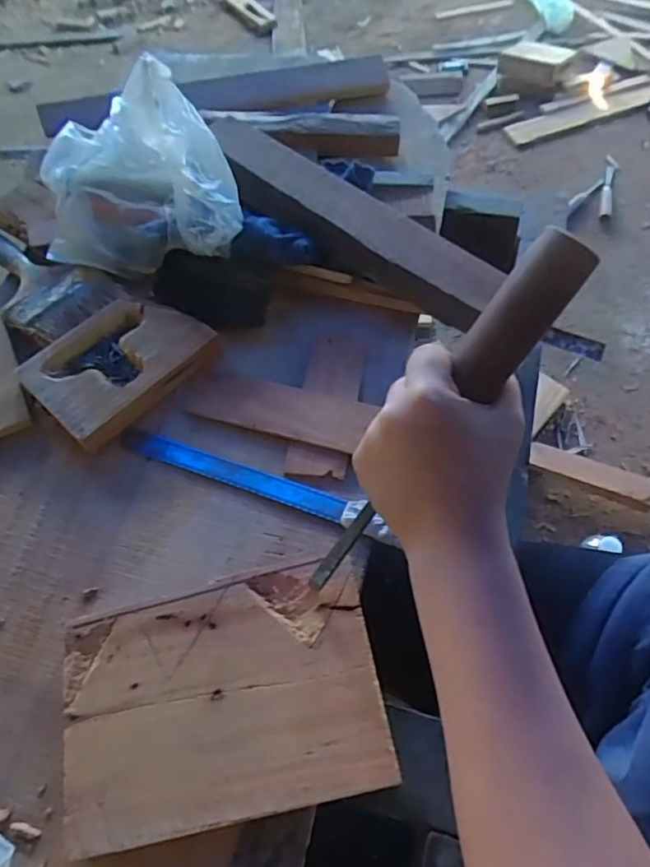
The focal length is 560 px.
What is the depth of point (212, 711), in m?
0.336
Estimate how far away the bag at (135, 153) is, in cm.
51.4
